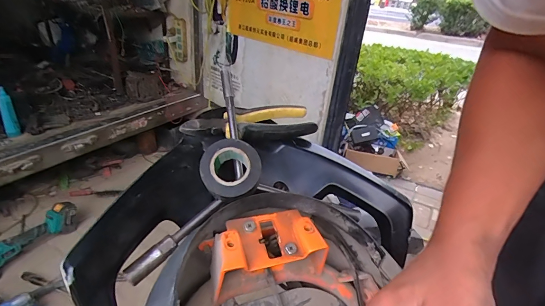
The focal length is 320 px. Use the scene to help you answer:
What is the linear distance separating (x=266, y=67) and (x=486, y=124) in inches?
46.44

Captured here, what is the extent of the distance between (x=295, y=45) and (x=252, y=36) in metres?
0.26

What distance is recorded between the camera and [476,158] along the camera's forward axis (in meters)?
0.27

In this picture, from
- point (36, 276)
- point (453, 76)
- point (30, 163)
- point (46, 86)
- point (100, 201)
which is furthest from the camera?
point (453, 76)

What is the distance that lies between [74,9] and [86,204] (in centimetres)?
103.5

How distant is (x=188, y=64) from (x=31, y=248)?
4.143 feet

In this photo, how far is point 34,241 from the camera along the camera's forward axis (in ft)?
3.77

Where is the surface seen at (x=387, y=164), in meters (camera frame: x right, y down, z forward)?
(0.699, 0.067, 1.927)

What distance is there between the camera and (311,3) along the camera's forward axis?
1.13 metres

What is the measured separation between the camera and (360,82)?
2.17m

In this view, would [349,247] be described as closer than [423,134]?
Yes

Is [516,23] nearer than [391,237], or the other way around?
[516,23]

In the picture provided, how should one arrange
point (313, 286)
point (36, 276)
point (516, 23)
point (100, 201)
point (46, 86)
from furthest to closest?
point (46, 86) > point (100, 201) > point (36, 276) > point (313, 286) > point (516, 23)

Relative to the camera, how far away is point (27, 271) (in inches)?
41.28

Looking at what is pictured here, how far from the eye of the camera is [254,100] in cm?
148.1

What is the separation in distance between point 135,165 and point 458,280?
1801 mm

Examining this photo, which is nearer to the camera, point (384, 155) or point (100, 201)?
point (100, 201)

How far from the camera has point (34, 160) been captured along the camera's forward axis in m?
1.21

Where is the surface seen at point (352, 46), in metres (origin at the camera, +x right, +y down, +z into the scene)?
(0.286, -0.379, 1.133)

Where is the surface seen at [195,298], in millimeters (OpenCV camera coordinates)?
(-72, 136, 297)

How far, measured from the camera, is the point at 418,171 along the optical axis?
2.03 meters

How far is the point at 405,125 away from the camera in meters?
2.50

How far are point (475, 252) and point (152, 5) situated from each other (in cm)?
196.8
